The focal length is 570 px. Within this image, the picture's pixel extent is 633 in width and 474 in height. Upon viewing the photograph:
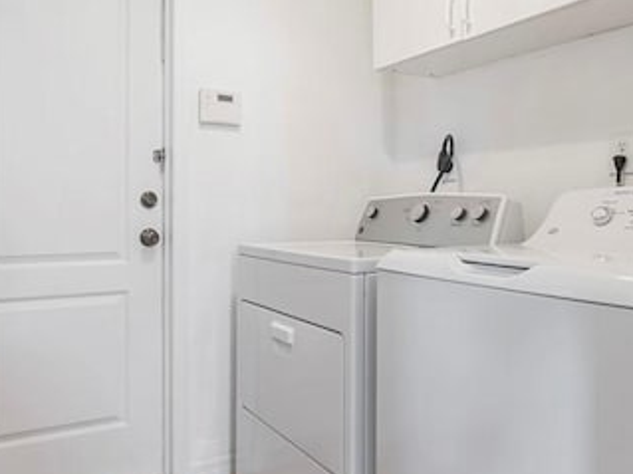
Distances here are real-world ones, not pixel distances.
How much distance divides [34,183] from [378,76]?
1.44 metres

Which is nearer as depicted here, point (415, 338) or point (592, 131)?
point (415, 338)

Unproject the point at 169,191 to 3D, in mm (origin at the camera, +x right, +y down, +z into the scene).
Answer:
(-529, -168, 2000)

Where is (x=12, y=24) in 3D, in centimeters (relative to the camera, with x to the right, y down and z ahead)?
(-99, -69, 175)

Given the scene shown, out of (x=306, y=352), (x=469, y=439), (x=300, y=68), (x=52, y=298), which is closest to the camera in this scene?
(x=469, y=439)

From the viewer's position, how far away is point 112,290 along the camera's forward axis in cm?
196

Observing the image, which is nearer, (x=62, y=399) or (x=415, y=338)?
(x=415, y=338)

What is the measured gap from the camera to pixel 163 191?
2.03 metres

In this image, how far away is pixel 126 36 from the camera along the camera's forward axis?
76.4 inches

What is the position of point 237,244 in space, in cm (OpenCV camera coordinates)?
(-30, 2, 210)

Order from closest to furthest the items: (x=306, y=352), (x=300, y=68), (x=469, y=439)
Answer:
(x=469, y=439) → (x=306, y=352) → (x=300, y=68)

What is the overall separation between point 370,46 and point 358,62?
10cm

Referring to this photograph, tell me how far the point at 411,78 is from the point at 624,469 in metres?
1.84

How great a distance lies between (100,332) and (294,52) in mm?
1276

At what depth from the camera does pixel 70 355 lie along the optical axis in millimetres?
1909

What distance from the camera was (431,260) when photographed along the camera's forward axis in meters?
1.14

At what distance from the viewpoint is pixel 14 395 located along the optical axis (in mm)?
1830

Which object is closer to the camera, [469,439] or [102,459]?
[469,439]

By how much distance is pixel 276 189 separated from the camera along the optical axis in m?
2.19

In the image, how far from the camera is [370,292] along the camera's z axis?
141 centimetres

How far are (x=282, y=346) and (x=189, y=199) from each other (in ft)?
2.12

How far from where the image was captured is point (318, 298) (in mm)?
1532

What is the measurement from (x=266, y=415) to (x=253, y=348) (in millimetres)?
220
